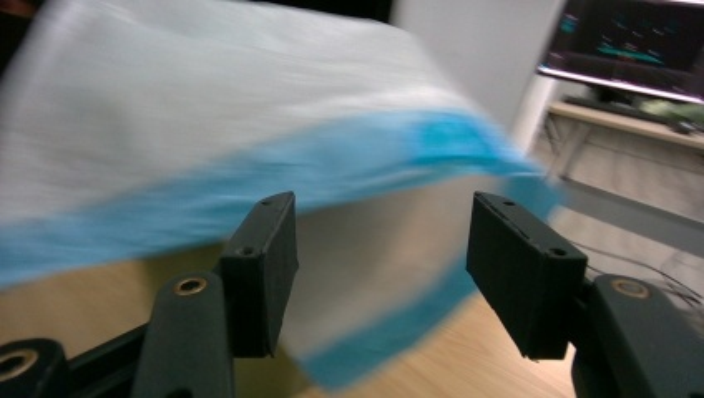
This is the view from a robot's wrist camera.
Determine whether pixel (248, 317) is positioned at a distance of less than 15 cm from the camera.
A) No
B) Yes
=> B
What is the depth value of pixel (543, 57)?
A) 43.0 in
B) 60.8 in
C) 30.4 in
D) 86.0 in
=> B
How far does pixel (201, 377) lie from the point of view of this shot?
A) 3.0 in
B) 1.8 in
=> B
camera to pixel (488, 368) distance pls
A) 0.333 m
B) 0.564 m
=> A
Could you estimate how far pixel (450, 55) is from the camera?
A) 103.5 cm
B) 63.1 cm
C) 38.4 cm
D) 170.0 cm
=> D
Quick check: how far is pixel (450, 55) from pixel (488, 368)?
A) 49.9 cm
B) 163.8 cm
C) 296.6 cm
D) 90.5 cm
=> B
